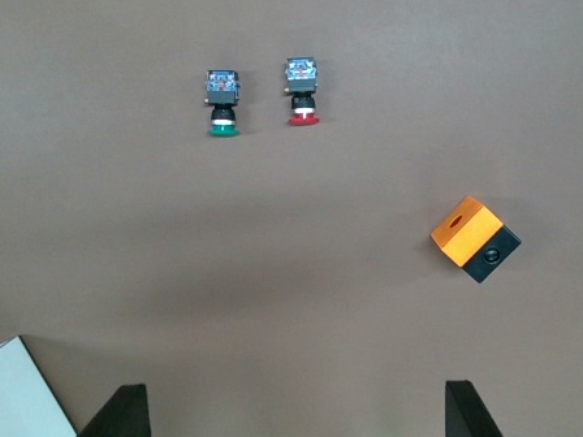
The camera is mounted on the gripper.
Query: Farther one, the orange block at (475,238) or the spot at (151,215)?
Result: The spot at (151,215) is further.
Query: Along the viewing direction, how far away is the green button at (224,102)?
Result: I'd estimate 629 mm.
Query: Is the spot at (346,399) farther from the camera than the red button at (302,89), or is it the other way around?
Result: It's the spot at (346,399).
Query: Tell me how far into the scene the spot at (3,340) sits, measured from the camera.
Result: That's 756 mm.
Query: Can you tell if the spot at (211,245) is more than 1000 mm away from the camera? Yes or no?
Result: no
Query: Give the depth of the spot at (39,160) relative to the camera.
Result: I'd say 693 mm.
